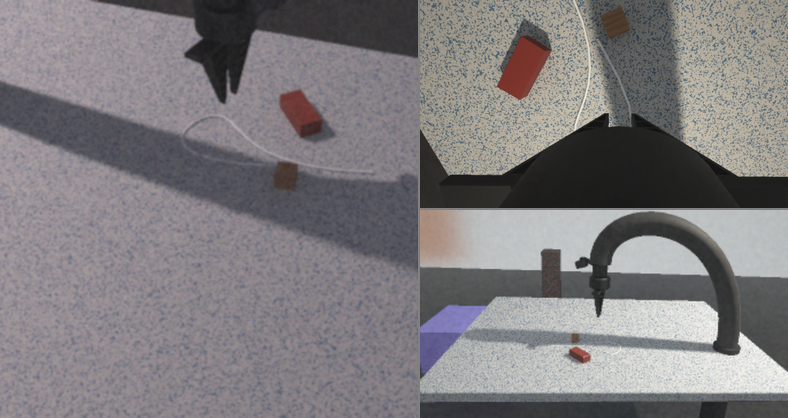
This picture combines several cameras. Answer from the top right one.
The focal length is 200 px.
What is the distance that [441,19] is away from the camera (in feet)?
0.852

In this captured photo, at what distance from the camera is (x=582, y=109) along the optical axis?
0.280m

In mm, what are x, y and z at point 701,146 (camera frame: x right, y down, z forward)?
(140, 61, 282)

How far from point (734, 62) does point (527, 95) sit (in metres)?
0.270

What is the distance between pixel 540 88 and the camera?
275 millimetres

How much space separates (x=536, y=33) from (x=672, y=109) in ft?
0.655

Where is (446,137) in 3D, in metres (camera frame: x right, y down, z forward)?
(-0.220, 0.047, 0.305)

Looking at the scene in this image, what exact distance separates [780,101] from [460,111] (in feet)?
1.414

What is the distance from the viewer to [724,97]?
0.853 feet

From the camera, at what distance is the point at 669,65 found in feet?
0.832

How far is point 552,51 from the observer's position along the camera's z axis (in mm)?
260

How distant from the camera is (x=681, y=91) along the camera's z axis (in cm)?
26.2

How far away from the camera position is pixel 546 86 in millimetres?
274

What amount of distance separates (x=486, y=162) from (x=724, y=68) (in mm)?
355

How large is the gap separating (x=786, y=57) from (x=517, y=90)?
0.335 metres

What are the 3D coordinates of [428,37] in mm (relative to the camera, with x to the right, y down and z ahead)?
(-214, -81, 267)

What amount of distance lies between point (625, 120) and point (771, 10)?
0.221 m

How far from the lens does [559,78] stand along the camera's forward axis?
10.61 inches
